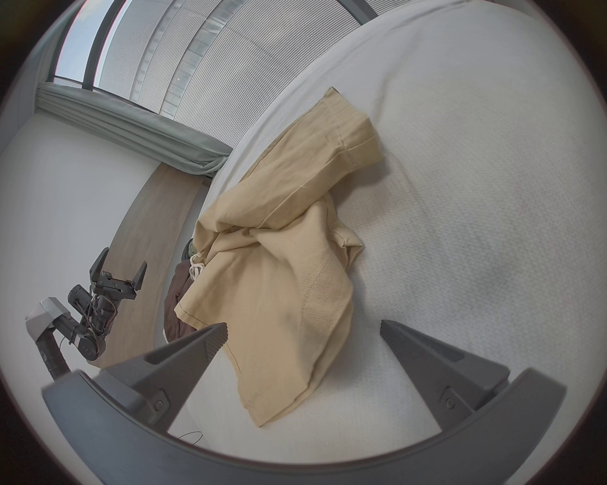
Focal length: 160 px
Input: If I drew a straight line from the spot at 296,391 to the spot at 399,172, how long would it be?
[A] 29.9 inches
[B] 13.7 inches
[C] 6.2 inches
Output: [C] 6.2 inches
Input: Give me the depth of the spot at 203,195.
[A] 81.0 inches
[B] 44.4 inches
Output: [B] 44.4 inches
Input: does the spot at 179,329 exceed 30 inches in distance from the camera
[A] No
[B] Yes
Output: [A] No
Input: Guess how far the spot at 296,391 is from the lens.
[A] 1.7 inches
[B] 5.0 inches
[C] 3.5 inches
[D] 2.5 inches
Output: [C] 3.5 inches
